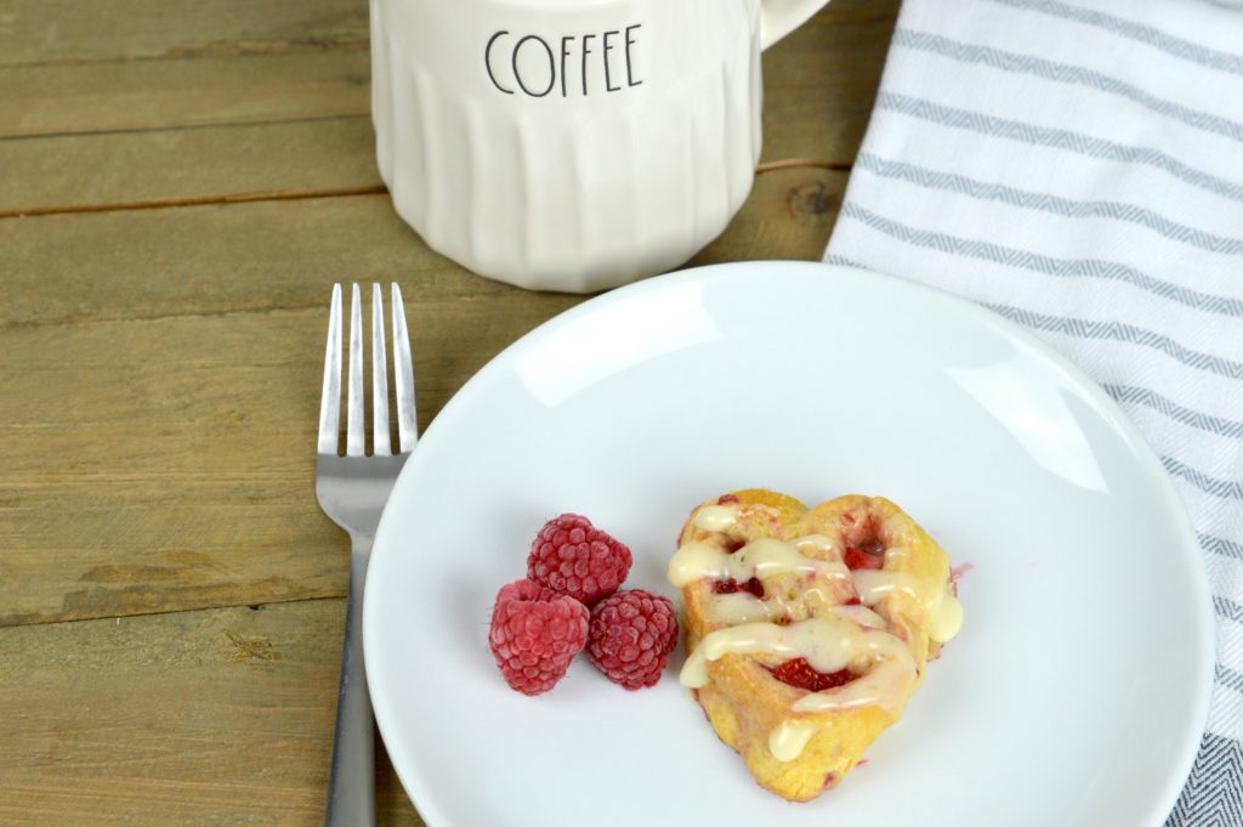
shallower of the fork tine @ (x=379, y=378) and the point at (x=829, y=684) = point at (x=829, y=684)
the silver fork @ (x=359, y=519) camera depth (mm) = 543
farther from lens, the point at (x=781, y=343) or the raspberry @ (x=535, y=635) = point at (x=781, y=343)
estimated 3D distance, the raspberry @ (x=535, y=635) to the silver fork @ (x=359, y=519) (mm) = 82
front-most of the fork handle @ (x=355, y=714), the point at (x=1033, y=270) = fork handle @ (x=355, y=714)
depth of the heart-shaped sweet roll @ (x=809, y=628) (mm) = 485
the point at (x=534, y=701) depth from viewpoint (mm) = 496
